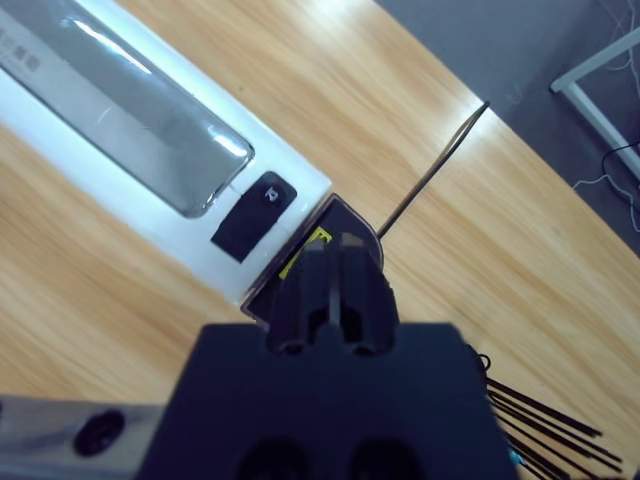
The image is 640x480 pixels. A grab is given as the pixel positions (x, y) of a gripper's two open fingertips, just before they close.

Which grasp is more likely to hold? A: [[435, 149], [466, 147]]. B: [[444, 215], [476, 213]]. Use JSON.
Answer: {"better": "A", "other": "misses"}

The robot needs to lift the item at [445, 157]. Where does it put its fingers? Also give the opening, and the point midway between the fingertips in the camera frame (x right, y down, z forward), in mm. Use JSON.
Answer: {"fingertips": [[442, 142], [458, 160]], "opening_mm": 34, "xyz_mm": [173, -145, 421]}

